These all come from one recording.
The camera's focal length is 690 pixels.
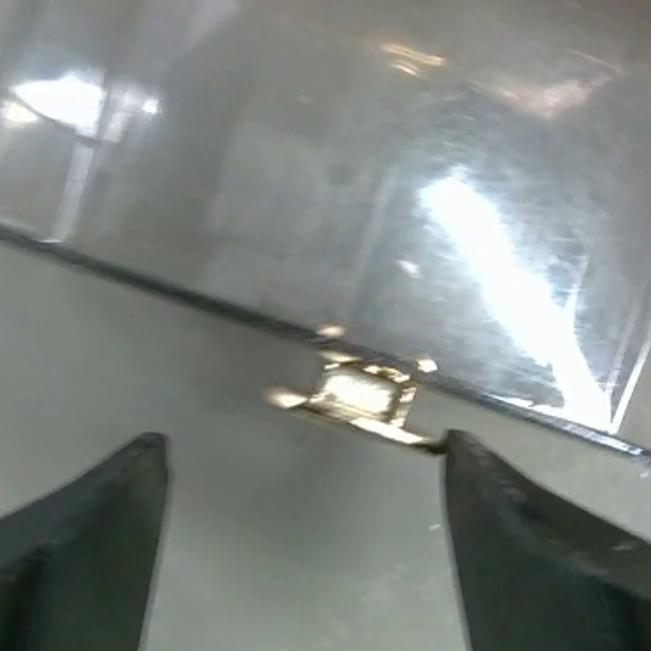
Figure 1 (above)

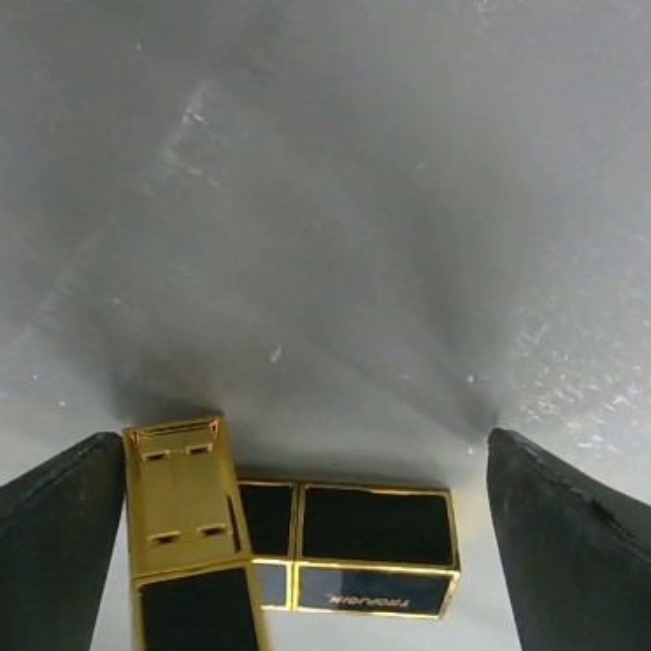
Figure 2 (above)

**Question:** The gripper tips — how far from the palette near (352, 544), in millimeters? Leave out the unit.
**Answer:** 26

